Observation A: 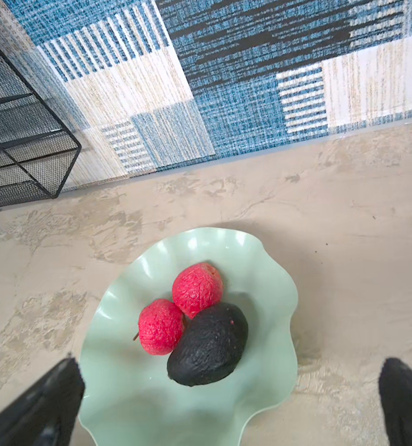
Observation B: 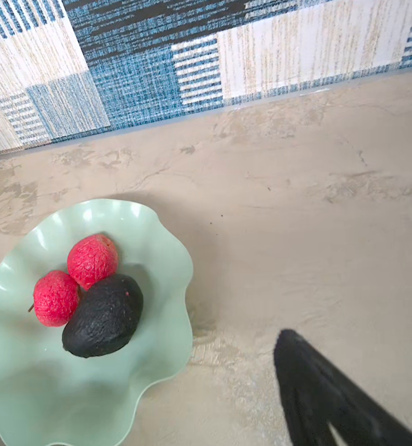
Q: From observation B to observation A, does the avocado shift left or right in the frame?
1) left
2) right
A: 2
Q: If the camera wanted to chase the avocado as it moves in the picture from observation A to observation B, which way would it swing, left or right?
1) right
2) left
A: 2
